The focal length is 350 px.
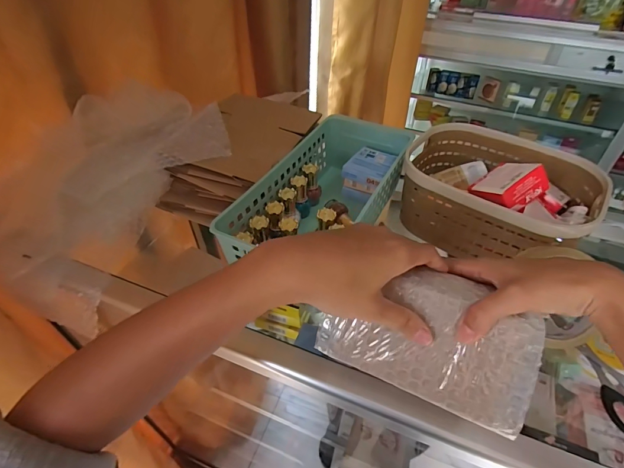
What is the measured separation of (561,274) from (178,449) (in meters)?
1.292

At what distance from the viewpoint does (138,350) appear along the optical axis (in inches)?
8.96

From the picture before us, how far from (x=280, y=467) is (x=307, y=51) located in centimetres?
121.5

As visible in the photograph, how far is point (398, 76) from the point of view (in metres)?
1.363

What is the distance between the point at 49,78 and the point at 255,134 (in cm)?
30.8

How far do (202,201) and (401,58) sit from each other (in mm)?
1145

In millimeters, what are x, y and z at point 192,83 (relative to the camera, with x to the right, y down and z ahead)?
(-219, -277, 647)

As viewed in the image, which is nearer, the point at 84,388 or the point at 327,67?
the point at 84,388

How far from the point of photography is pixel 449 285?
0.267 m

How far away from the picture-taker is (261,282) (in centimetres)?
21.9

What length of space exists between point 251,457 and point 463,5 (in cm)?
204.4

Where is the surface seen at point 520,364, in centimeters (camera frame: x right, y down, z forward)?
(14.7, 9.1, 23.9)

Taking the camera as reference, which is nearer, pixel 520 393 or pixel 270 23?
pixel 520 393

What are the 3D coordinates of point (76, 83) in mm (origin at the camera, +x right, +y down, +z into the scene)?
(-361, -231, 545)

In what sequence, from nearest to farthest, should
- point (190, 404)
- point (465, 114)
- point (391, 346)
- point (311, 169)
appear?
point (391, 346) → point (311, 169) → point (190, 404) → point (465, 114)

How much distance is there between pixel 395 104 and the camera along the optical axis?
4.754ft

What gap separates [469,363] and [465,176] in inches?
12.05

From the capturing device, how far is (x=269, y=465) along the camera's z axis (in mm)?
1125

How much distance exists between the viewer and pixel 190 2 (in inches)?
22.48

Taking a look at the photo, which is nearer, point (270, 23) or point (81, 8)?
point (81, 8)

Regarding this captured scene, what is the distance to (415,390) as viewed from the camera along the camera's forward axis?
26.5 centimetres

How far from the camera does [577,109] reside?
1.478 meters

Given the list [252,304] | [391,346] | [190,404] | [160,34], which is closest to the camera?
[252,304]
